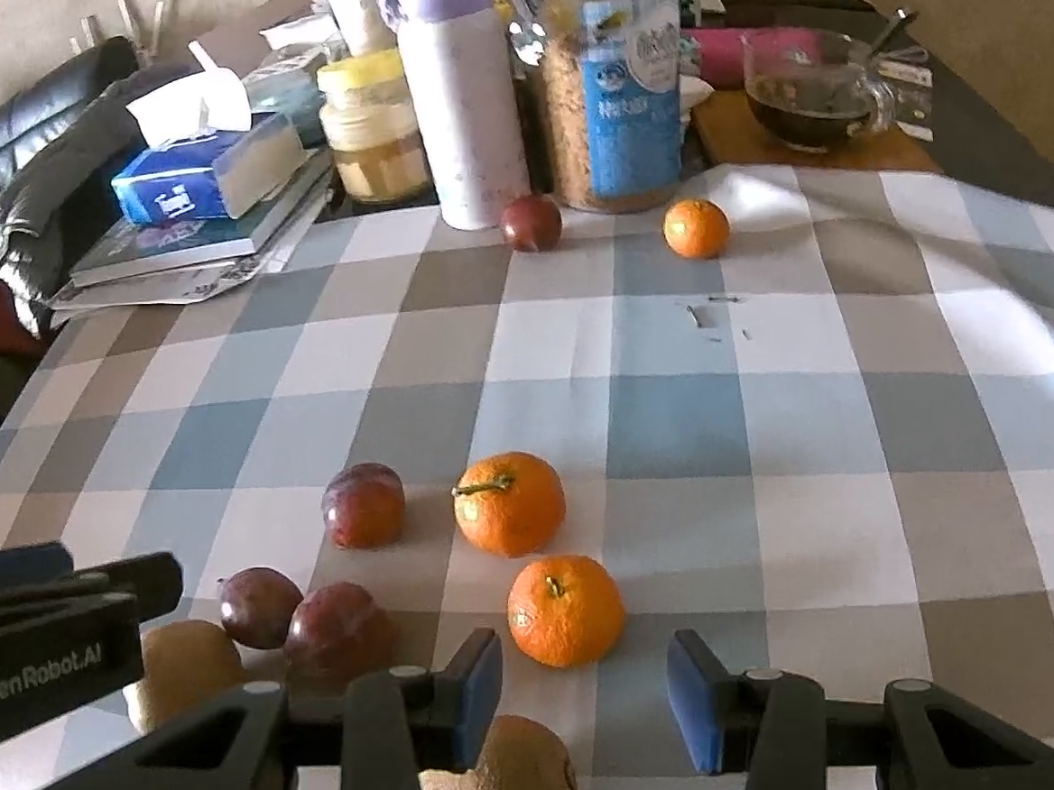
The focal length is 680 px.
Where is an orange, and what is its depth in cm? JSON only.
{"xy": [566, 610], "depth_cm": 22.6}
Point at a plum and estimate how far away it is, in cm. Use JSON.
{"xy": [365, 496], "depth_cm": 26.6}
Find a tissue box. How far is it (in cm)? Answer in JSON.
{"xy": [215, 175], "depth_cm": 42.6}
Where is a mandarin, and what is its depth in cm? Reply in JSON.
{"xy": [696, 227], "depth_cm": 36.9}
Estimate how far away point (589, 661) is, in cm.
23.4
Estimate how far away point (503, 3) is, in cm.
33.0
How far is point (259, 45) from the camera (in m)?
0.971
